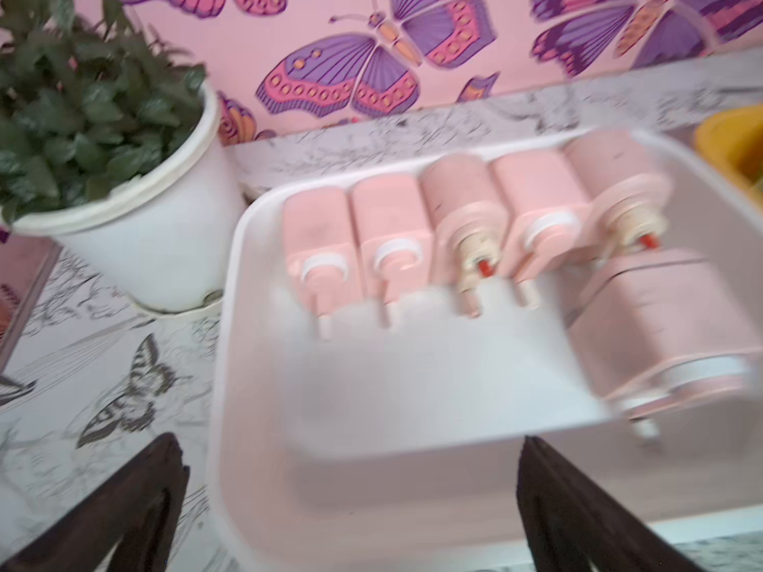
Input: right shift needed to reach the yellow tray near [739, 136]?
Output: Yep.
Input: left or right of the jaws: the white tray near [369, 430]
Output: Right.
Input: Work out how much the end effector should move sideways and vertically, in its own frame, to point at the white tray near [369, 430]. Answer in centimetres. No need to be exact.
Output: 1 centimetre right, then 12 centimetres down.
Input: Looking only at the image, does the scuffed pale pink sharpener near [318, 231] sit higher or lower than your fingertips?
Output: In the image, the scuffed pale pink sharpener near [318, 231] appears higher than the fingertips.
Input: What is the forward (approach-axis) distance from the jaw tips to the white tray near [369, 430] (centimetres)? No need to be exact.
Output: Approx. 10 centimetres.
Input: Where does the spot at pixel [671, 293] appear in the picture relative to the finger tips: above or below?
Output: In the picture, the spot at pixel [671, 293] is above the finger tips.
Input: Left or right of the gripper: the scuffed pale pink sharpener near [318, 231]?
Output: Left.
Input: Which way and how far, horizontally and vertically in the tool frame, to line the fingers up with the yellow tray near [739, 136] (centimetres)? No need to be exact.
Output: 32 centimetres right, then 5 centimetres up.
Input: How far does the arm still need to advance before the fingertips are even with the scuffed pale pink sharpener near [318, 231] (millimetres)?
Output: Approx. 170 millimetres.
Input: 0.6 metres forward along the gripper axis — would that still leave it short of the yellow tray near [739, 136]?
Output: Nope.
